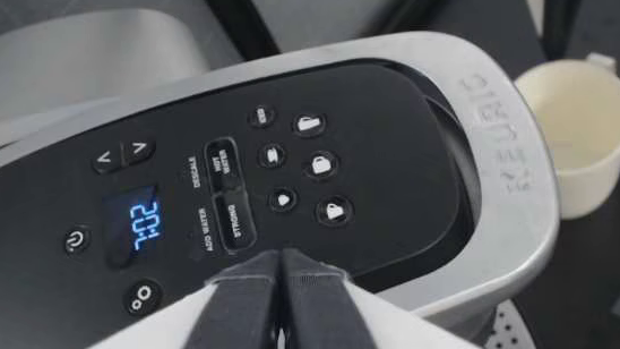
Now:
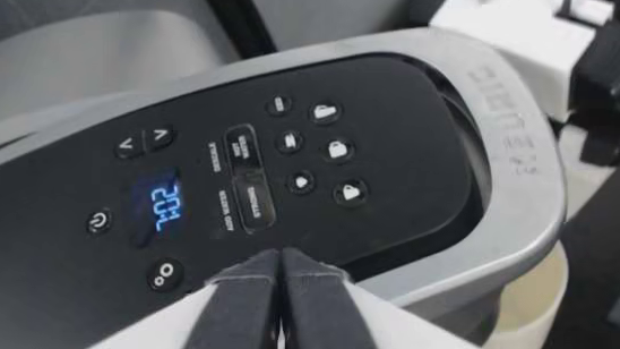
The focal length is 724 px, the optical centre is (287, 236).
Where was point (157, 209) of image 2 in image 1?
[136, 227]
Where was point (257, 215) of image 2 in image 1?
[237, 235]
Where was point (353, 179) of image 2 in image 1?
[337, 197]
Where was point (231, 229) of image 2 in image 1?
[210, 249]
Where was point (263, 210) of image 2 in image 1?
[243, 229]
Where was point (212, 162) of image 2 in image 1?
[191, 178]
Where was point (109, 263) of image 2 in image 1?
[86, 284]
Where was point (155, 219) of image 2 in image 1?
[134, 237]
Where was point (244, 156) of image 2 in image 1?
[225, 172]
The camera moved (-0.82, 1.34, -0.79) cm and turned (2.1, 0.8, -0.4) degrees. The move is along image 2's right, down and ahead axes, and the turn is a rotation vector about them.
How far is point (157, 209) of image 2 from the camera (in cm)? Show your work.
In image 1: (136, 227)
Lens distortion: small
Without the rotation = (136, 227) rotated by (-2.1, -0.8, 0.4) degrees = (125, 252)
Parallax in y = 252 - 209 = 43 px
Pixels from centre = 252 - 236 = 16 px
Depth = (focal length × move down - pixels from centre × move ahead) / parallax = (724 × 1.34 - 16 × (-0.79)) / 43 = (970.16 - (-12.64)) / 43 = 982.8 / 43 = 22.9 cm
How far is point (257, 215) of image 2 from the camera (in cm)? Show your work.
In image 1: (237, 235)
Lens distortion: small
Without the rotation = (237, 235) rotated by (-2.1, -0.8, 0.4) degrees = (227, 261)
Parallax in y = 261 - 215 = 46 px
Pixels from centre = 261 - 236 = 25 px
Depth = (focal length × move down - pixels from centre × move ahead) / parallax = (724 × 1.34 - 25 × (-0.79)) / 46 = (970.16 - (-19.75)) / 46 = 989.91 / 46 = 21.5 cm
